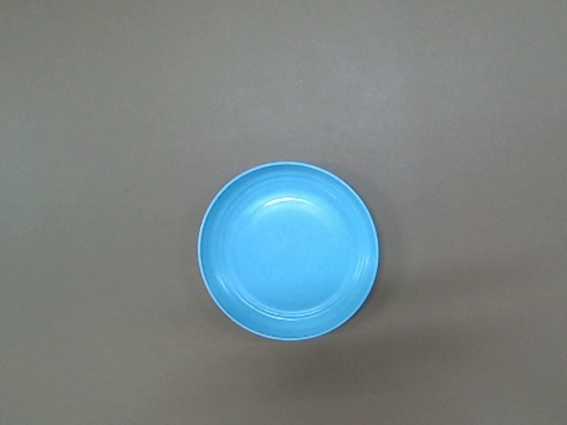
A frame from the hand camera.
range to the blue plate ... 54.3 cm
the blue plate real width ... 19.8 cm
